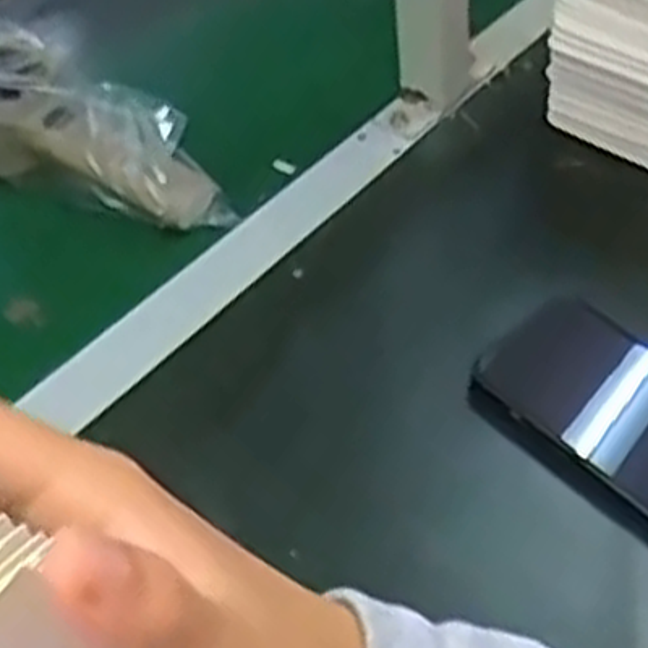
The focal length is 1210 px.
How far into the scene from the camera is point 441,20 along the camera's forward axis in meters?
0.667

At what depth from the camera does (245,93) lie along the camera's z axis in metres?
0.892

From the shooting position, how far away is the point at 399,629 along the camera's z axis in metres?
0.279

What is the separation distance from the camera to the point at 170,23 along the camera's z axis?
2.893 feet

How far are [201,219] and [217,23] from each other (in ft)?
0.928

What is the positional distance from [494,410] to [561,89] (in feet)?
0.694

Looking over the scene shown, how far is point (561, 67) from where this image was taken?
0.650 m

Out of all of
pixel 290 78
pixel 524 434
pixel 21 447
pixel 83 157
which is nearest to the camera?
pixel 21 447

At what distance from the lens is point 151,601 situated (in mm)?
207

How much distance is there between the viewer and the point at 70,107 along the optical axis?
658 millimetres

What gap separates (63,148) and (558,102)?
272 millimetres

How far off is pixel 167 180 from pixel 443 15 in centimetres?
17.8

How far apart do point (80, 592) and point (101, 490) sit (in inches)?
2.57

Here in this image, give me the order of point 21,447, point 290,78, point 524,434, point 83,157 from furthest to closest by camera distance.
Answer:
point 290,78 > point 83,157 > point 524,434 > point 21,447

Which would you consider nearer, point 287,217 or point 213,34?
point 287,217

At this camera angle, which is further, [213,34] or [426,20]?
[213,34]

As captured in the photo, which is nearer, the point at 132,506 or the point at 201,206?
the point at 132,506

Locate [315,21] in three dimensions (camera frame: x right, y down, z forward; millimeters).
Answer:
(-6, -221, 881)

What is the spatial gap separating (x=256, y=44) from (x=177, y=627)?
28.47 inches

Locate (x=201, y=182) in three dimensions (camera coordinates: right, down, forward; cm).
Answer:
(-6.6, -7.6, 65.4)

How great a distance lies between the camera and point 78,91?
0.655 m

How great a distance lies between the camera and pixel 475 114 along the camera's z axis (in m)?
0.690

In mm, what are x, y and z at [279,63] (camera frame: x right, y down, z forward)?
(-32, -191, 886)
